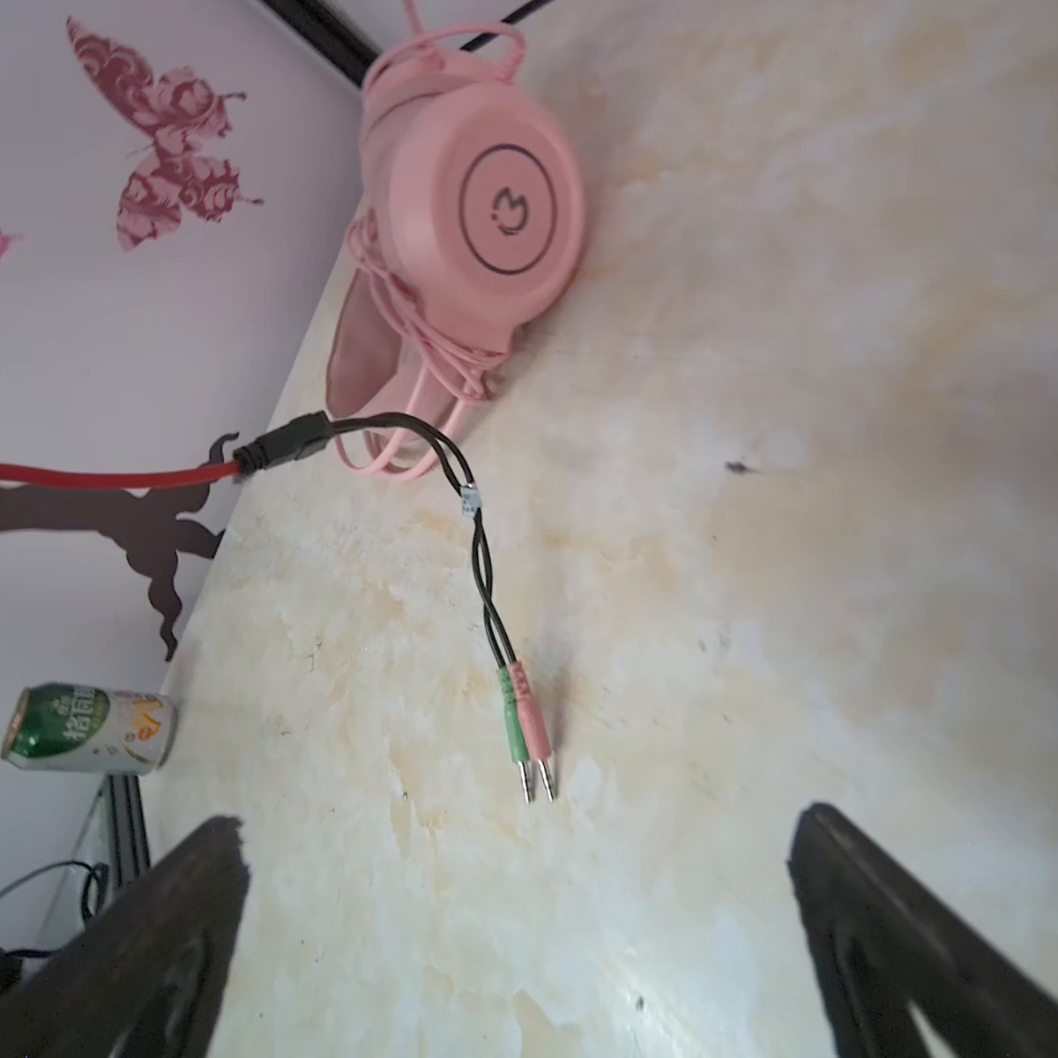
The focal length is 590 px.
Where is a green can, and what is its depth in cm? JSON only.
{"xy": [79, 729], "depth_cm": 49.1}
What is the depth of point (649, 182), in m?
0.289
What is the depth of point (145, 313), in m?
0.599
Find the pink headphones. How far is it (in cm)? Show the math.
Position in the image: (467, 229)
Edges: (366, 209), (583, 236)
Apparent span = sqrt((583 - 366)^2 + (236 - 209)^2) = 219 px
Physical span: about 10.5 cm
Distance = focal length * physical span / apparent span = 590 * 10.5 / 219 = 28.3 cm
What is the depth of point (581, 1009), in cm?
18.9
